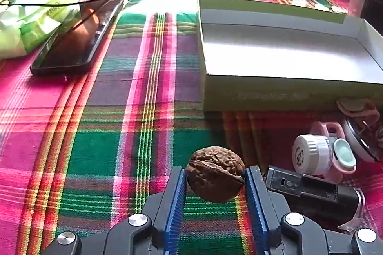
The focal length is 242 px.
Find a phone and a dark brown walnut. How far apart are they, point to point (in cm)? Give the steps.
Phone: at (78, 38), depth ≈ 23.4 cm
Dark brown walnut: at (215, 173), depth ≈ 11.1 cm
Offset in the image plane ≈ 19.2 cm
Depth offset = 23.4 − 11.1 = 12.3 cm
Total distance = √(offset in the image plane² + depth offset²) = √(19.2² + 12.3²) = 22.8 cm
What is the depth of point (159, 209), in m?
0.083
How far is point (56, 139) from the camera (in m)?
0.155
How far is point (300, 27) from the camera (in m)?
0.290
